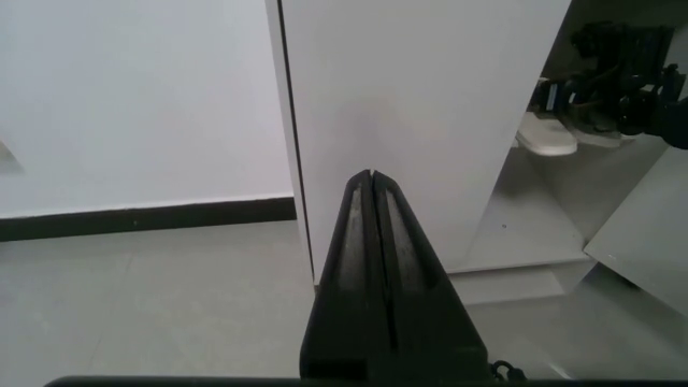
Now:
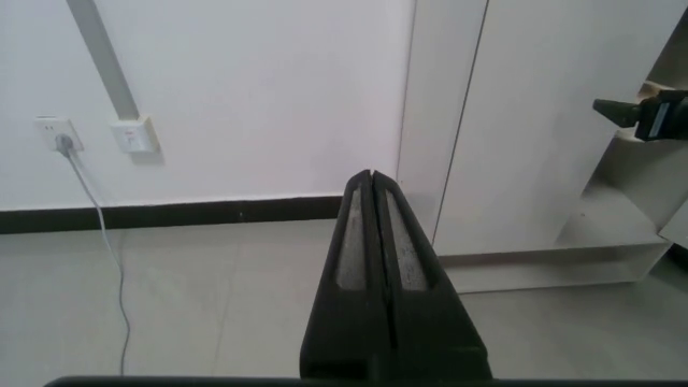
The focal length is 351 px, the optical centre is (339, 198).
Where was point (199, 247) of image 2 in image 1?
[82, 262]
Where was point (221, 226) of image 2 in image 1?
[111, 235]
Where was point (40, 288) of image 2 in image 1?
out of view
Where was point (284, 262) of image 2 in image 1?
[172, 278]
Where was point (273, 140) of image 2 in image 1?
[144, 143]
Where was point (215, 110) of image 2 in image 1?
[62, 111]
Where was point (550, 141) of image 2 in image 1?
[419, 159]
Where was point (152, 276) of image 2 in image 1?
[22, 297]
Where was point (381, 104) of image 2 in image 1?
[262, 99]
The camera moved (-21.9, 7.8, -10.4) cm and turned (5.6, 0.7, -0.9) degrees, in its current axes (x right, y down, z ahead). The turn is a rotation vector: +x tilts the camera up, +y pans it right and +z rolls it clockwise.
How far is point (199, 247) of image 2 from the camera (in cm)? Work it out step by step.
In image 1: (82, 262)
Lens distortion: small
Corrected for the turn = (82, 262) rotated by (-5.6, -0.7, 0.9) degrees = (68, 295)
Parallax in x = 68 - 199 = -131 px
Pixels from centre = 68 - 339 = -271 px
Depth = (focal length * move right - pixels from centre * move ahead) / parallax = (351 * (-21.9) - (-271) * (-10.4)) / (-131) = (-7686.9 - 2818.4) / (-131) = -10505.3 / (-131) = 80.2 cm
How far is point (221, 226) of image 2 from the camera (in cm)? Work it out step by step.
In image 1: (111, 235)
Lens distortion: small
Corrected for the turn = (111, 235) rotated by (-5.6, -0.7, 0.9) degrees = (101, 267)
Parallax in x = 101 - 221 = -120 px
Pixels from centre = 101 - 339 = -238 px
Depth = (focal length * move right - pixels from centre * move ahead) / parallax = (351 * (-21.9) - (-238) * (-10.4)) / (-120) = (-7686.9 - 2475.2) / (-120) = -10162.1 / (-120) = 84.7 cm
